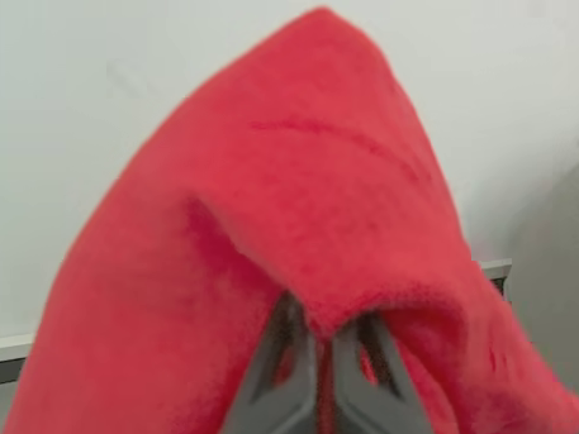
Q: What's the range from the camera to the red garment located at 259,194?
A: 106 millimeters
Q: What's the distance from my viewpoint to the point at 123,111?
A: 600 millimeters
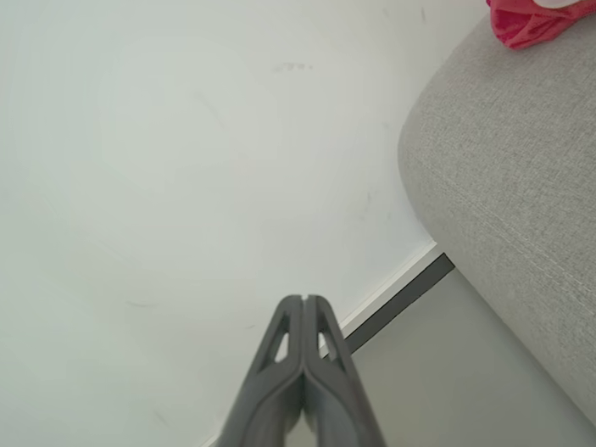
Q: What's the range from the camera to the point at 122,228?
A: 618 millimeters
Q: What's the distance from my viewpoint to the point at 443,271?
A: 718 millimeters
